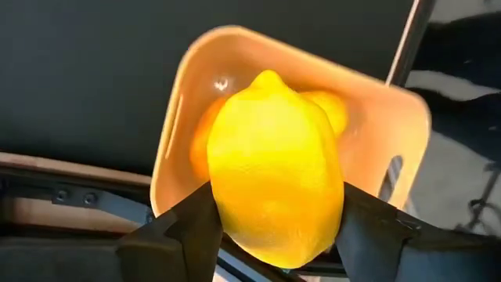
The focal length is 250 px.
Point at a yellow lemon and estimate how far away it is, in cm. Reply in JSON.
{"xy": [274, 161], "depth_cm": 8.1}
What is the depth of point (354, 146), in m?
0.25
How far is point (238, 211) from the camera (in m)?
0.09
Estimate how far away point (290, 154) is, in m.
0.08
